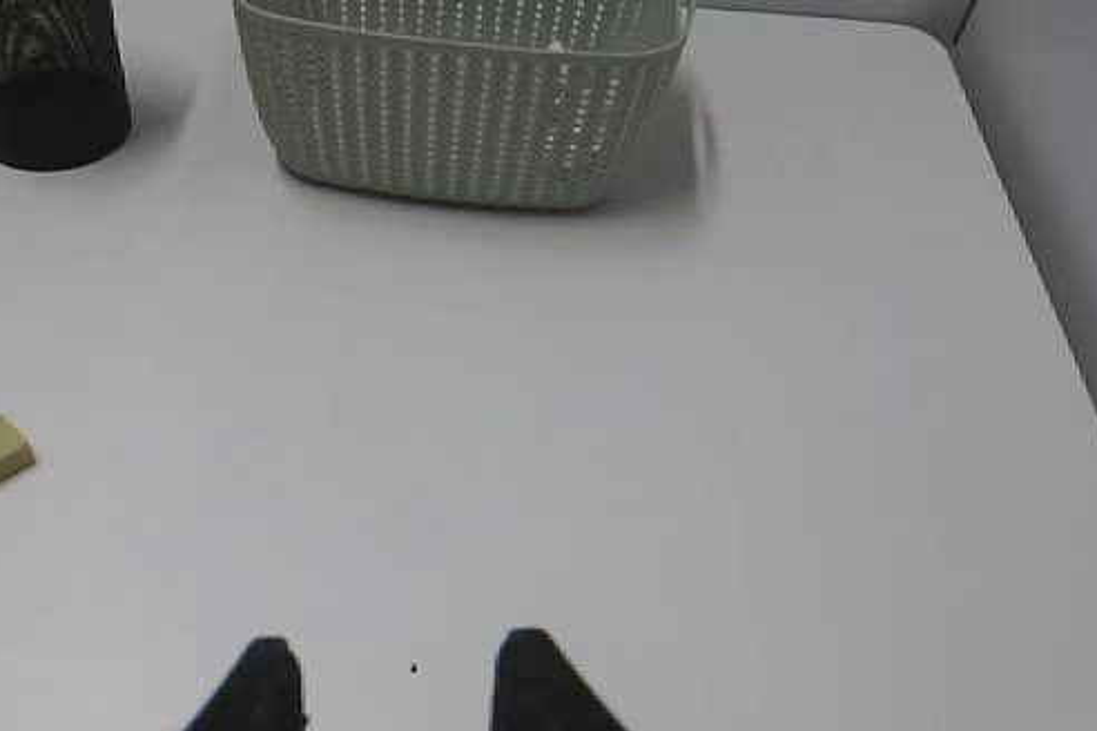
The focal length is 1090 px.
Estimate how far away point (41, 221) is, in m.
0.499
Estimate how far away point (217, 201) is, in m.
0.514
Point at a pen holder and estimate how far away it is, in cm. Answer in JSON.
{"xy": [36, 61], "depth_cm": 48.8}
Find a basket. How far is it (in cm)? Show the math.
Location: (478, 101)
Endpoints: (257, 104), (654, 104)
Size in pixels = 654 - 257 = 397 px
Physical size: about 17.6 cm
Distance from the camera = focal length * physical size / size in pixels = 1090 * 17.6 / 397 = 48.3 cm
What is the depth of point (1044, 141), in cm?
55.6
